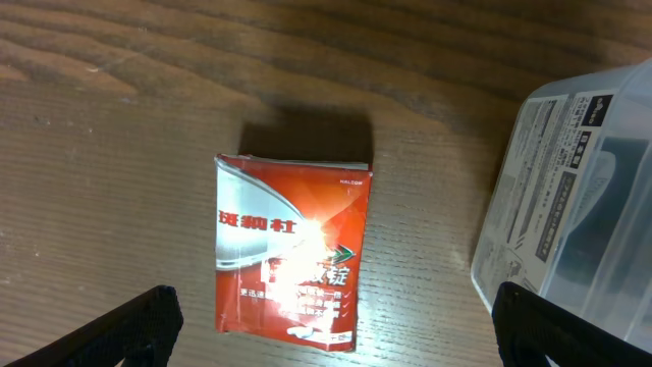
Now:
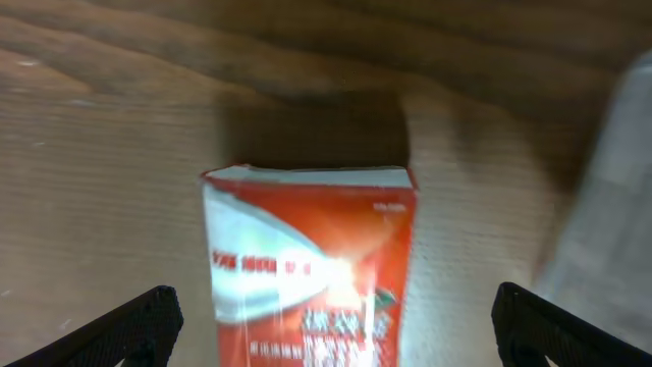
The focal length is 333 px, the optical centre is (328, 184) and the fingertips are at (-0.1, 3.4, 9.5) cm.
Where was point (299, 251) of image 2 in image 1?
[284, 213]
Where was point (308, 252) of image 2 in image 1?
[290, 214]
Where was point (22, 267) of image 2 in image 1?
[57, 232]
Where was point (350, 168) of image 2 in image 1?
[328, 160]
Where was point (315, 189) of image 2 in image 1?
[299, 167]
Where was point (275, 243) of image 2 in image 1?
[267, 206]
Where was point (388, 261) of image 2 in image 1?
[348, 223]
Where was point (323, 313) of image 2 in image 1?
[298, 263]
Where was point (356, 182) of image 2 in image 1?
[329, 166]
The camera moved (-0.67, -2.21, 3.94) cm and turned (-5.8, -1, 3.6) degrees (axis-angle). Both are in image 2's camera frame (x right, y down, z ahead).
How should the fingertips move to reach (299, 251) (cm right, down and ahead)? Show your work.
In image 1: (284, 213)
Lens distortion: small
Without the rotation = (284, 213) rotated by (5.8, 1, -3.6) degrees = (291, 182)
Disparity in y = 182 - 251 = -69 px
Pixels from centre = 182 - 184 = -2 px
Depth = (focal length · move down - pixels from centre · move ahead) / disparity = (333 · (-2.21) - (-2) · 3.94) / (-69) = (-735.93 - (-7.88)) / (-69) = -728.05 / (-69) = 10.6 cm
Right of the camera = (x - centre x) · depth / focal length = (299 - 328) · 10.6 / 333 = -0.9 cm
Down from the camera = (y - centre y) · depth / focal length = (251 - 184) · 10.6 / 333 = 2.1 cm
Offset = (right, down, depth) - fingertips = (-0.9, 2.1, 10.6) - (-0.1, 3.4, 9.5) = (-0.8, -1.3, 1.1) cm
Between the fingers? no
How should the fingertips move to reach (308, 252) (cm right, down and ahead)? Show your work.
In image 1: (290, 214)
Lens distortion: small
Without the rotation = (290, 214) rotated by (5.8, 1, -3.6) degrees = (297, 182)
Disparity in y = 182 - 252 = -70 px
Pixels from centre = 182 - 184 = -2 px
Depth = (focal length · move down - pixels from centre · move ahead) / disparity = (333 · (-2.21) - (-2) · 3.94) / (-70) = (-735.93 - (-7.88)) / (-70) = -728.05 / (-70) = 10.4 cm
Right of the camera = (x - centre x) · depth / focal length = (308 - 328) · 10.4 / 333 = -0.6 cm
Down from the camera = (y - centre y) · depth / focal length = (252 - 184) · 10.4 / 333 = 2.1 cm
Offset = (right, down, depth) - fingertips = (-0.6, 2.1, 10.4) - (-0.1, 3.4, 9.5) = (-0.5, -1.3, 0.9) cm
Between the fingers? maybe
